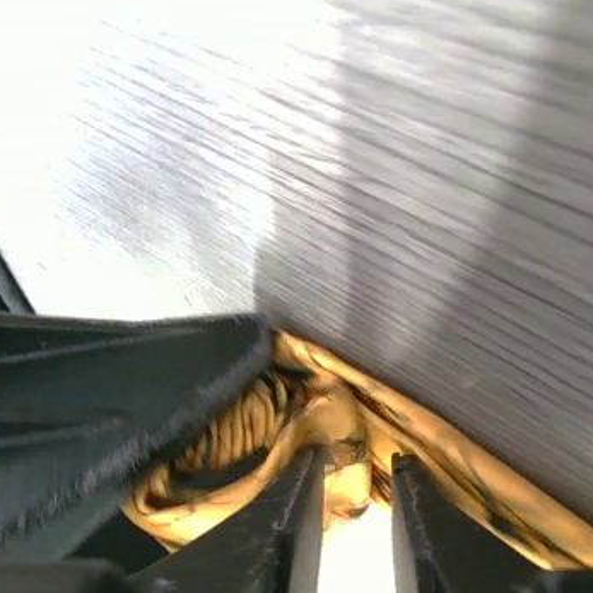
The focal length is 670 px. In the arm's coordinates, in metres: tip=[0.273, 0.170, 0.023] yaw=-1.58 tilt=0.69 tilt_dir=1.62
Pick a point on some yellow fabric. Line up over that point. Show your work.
Yellow fabric: pixel (315, 400)
Spot straight below the gripper: (376, 443)
Offset right in the picture ≈ -0.013 m
Offset up in the picture ≈ 0.010 m
Picture right, in the arm's axes = (cos(yaw), sin(yaw)) = (cos(-1.58), sin(-1.58)) = (-0.009, -1.000)
Picture up, in the arm's axes = (-sin(yaw), cos(yaw)) = (1.000, -0.009)
Move = offset right × picture right + offset up × picture up = -0.013 × (-0.009, -1.000) + 0.010 × (1.000, -0.009) = (0.010, 0.013) m
Goal = tip + move = (0.273, 0.170) + (0.010, 0.013) = (0.283, 0.183) m
Distance to move = √(0.010² + 0.013²) = 0.016 m
Lined up already (within 0.02 m)? 0.016 < 0.02, so yes
